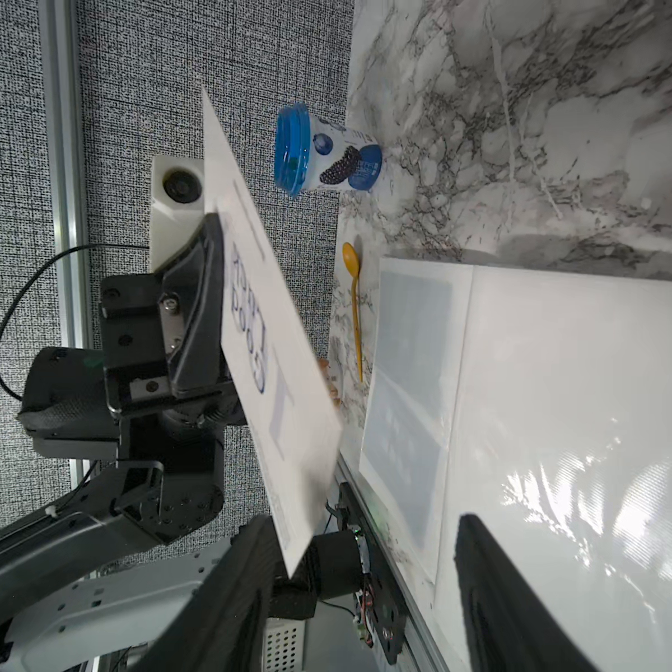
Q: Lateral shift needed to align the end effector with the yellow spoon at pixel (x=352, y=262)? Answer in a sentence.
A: The side offset from the fingertips to the yellow spoon at pixel (x=352, y=262) works out to 0.9 inches to the left.
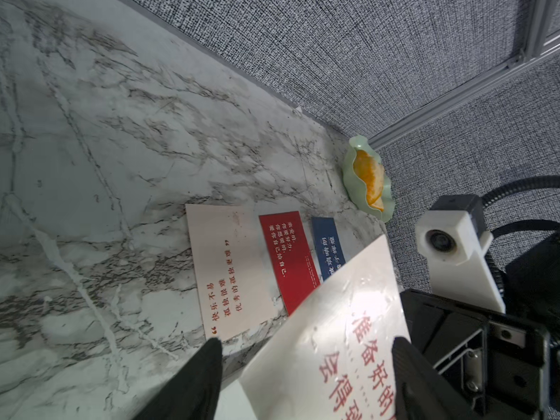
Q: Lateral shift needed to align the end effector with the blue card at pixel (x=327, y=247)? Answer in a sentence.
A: The side offset from the fingertips to the blue card at pixel (x=327, y=247) works out to 1.8 inches to the right.
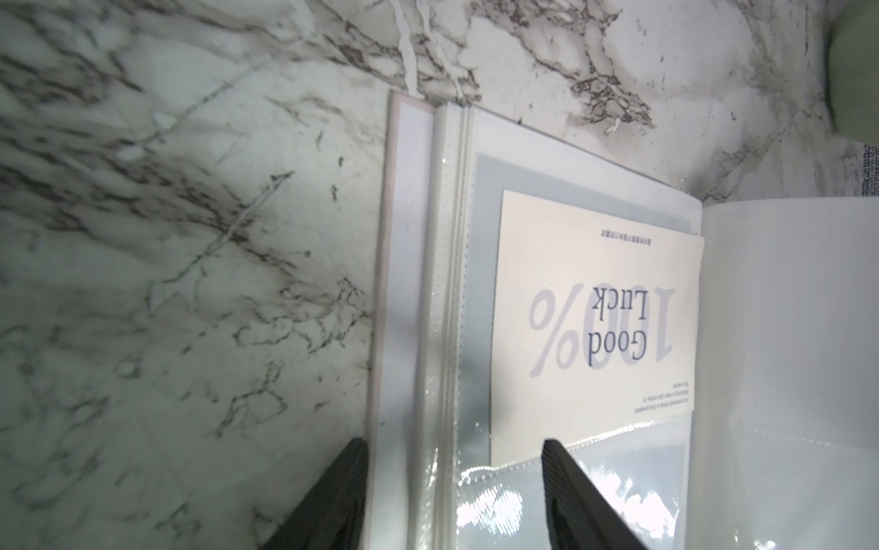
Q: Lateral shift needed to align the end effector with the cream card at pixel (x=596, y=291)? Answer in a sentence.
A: The side offset from the fingertips to the cream card at pixel (x=596, y=291) works out to 2.4 inches to the right.
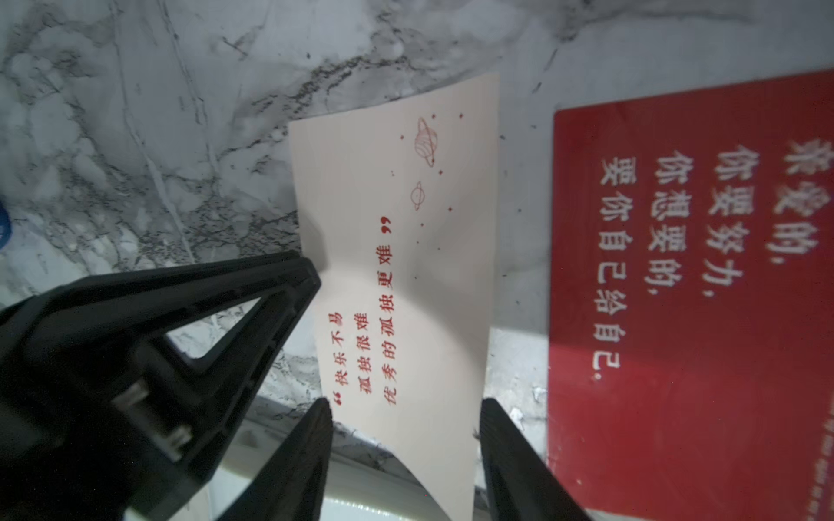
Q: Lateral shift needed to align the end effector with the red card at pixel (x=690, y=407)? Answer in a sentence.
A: The side offset from the fingertips to the red card at pixel (x=690, y=407) works out to 3.8 inches to the right.
